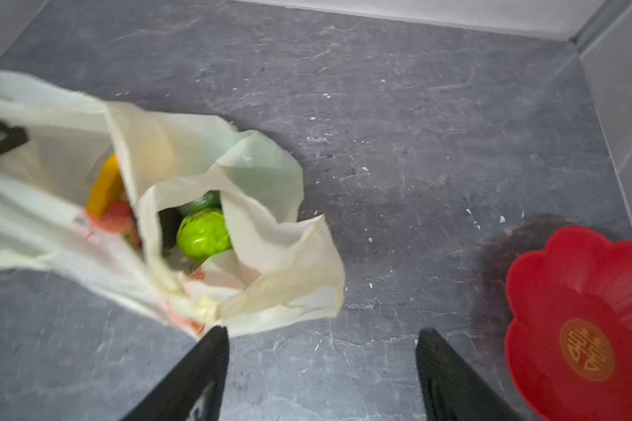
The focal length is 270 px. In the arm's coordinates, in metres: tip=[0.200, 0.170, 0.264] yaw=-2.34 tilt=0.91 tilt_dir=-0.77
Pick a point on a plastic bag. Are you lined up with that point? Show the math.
Plastic bag: at (20, 222)
Where the gripper would land if lowered vertically: (320, 328)
Offset right in the picture ≈ -0.261 m
Offset up in the picture ≈ 0.081 m
Picture right, in the arm's axes = (cos(yaw), sin(yaw)) = (cos(-2.34), sin(-2.34)) = (-0.696, -0.718)
Picture up, in the arm's axes = (-sin(yaw), cos(yaw)) = (0.718, -0.696)
Move = offset right × picture right + offset up × picture up = -0.261 × (-0.696, -0.718) + 0.081 × (0.718, -0.696) = (0.240, 0.131) m
New position = tip + move = (0.200, 0.170) + (0.240, 0.131) = (0.440, 0.301) m
Length of the move = √(0.240² + 0.131²) = 0.273 m
Lined up (within 0.02 m)? 0.273 ≥ 0.02, so no
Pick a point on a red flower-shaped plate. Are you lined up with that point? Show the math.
Red flower-shaped plate: at (611, 340)
Where the gripper would land if lowered vertically: (320, 328)
Offset right in the picture ≈ 0.358 m
Offset up in the picture ≈ -0.016 m
Picture right, in the arm's axes = (cos(yaw), sin(yaw)) = (cos(-2.34), sin(-2.34)) = (-0.696, -0.718)
Picture up, in the arm's axes = (-sin(yaw), cos(yaw)) = (0.718, -0.696)
Move = offset right × picture right + offset up × picture up = 0.358 × (-0.696, -0.718) + (-0.016) × (0.718, -0.696) = (-0.261, -0.246) m
New position = tip + move = (0.200, 0.170) + (-0.261, -0.246) = (-0.061, -0.076) m
Length of the move = √((-0.261)² + (-0.246)²) = 0.359 m
Lined up (within 0.02 m)? 0.359 ≥ 0.02, so no
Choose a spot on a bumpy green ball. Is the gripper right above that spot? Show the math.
Bumpy green ball: at (204, 239)
Where the gripper would land if lowered vertically: (320, 328)
Offset right in the picture ≈ -0.131 m
Offset up in the picture ≈ 0.086 m
Picture right, in the arm's axes = (cos(yaw), sin(yaw)) = (cos(-2.34), sin(-2.34)) = (-0.696, -0.718)
Picture up, in the arm's axes = (-sin(yaw), cos(yaw)) = (0.718, -0.696)
Move = offset right × picture right + offset up × picture up = -0.131 × (-0.696, -0.718) + 0.086 × (0.718, -0.696) = (0.153, 0.034) m
New position = tip + move = (0.200, 0.170) + (0.153, 0.034) = (0.353, 0.204) m
Length of the move = √(0.153² + 0.034²) = 0.157 m
Lined up (within 0.02 m)? 0.157 ≥ 0.02, so no
